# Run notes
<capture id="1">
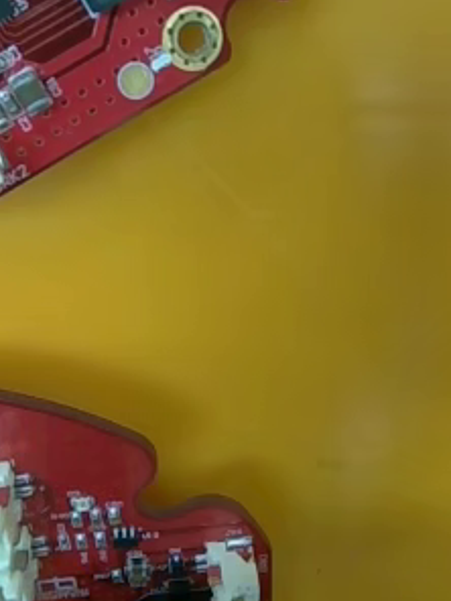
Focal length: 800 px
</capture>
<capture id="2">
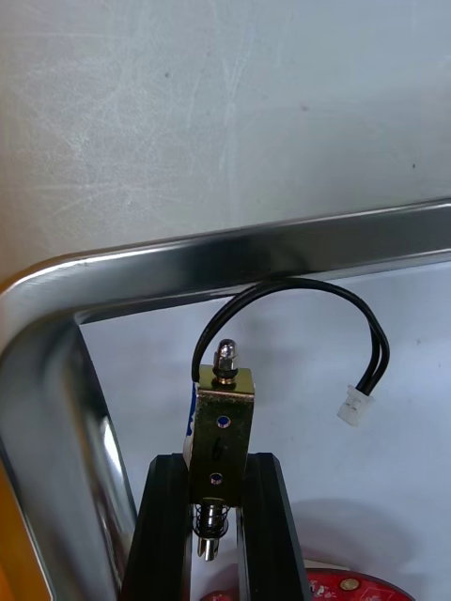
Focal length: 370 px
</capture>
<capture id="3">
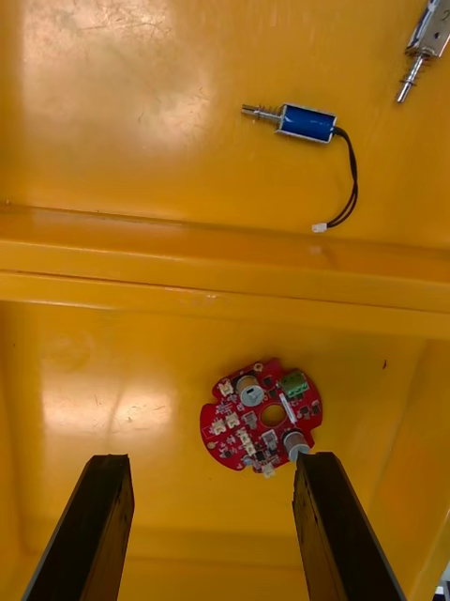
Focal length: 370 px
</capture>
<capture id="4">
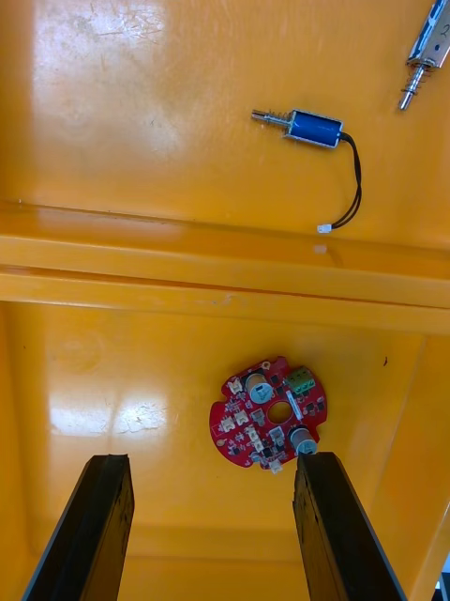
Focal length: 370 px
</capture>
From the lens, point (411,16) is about 202 millimetres away.
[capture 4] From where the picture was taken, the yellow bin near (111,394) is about 275 millimetres away.
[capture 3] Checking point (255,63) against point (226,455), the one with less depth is point (255,63).
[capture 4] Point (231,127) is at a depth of 218 millimetres.
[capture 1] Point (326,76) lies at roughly 87 millimetres from the camera.
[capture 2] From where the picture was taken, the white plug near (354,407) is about 121 millimetres away.
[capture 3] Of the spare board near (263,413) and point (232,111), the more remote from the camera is the spare board near (263,413).
